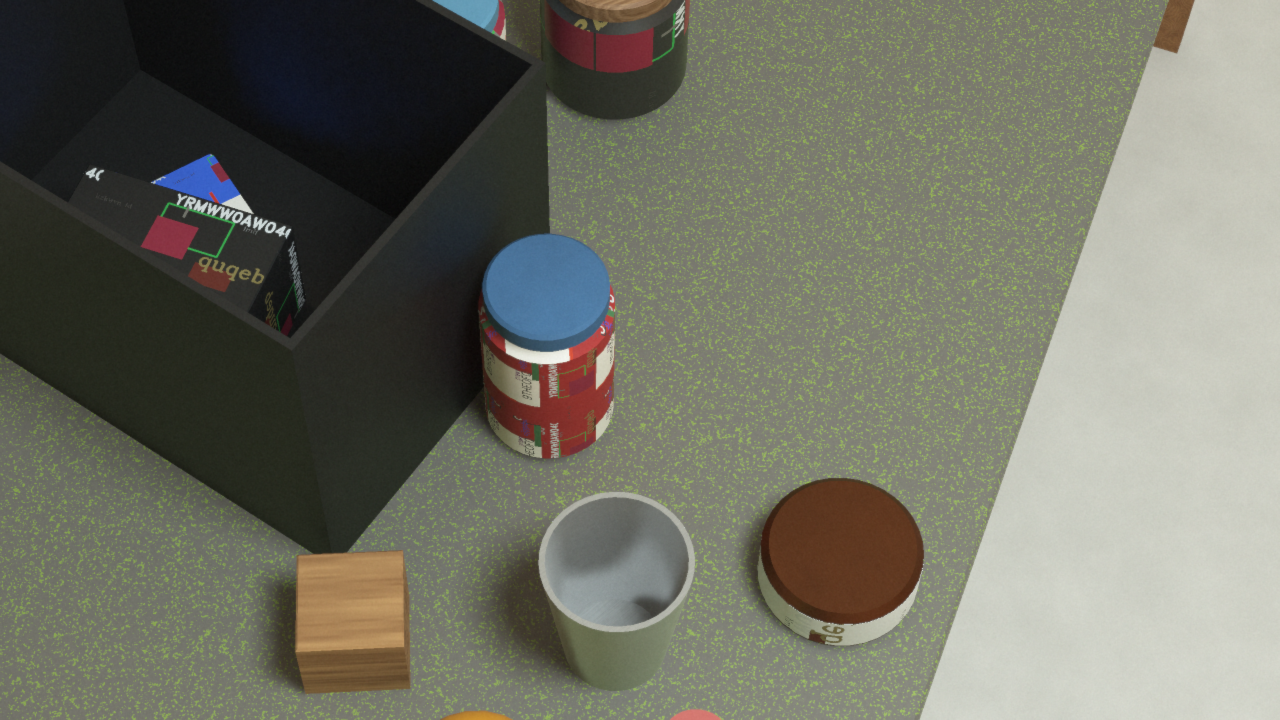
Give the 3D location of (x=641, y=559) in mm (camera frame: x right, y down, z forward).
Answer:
(1, 102, 1267)

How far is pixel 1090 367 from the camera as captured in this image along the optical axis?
2.150m

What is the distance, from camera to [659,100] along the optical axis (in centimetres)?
146.1

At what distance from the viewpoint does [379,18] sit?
1266mm

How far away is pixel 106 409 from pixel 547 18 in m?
0.332

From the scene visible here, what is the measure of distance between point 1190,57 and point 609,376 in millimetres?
1184

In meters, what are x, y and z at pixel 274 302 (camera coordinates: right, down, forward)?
(-0.198, -0.031, 1.342)

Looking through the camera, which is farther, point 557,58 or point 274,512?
point 557,58

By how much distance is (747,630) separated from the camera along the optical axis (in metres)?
1.299

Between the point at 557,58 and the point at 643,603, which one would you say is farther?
the point at 557,58

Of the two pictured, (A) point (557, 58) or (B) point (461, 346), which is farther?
(A) point (557, 58)

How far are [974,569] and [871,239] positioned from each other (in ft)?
2.232

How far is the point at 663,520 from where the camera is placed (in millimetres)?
1230

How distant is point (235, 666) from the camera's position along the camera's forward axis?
128.3 cm

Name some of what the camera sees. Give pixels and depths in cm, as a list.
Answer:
- jar (547, 345): 124.8 cm
- cube (352, 621): 123.8 cm

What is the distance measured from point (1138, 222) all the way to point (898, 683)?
1038mm

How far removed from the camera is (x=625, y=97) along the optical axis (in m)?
1.444

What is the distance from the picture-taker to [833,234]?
1.429 metres
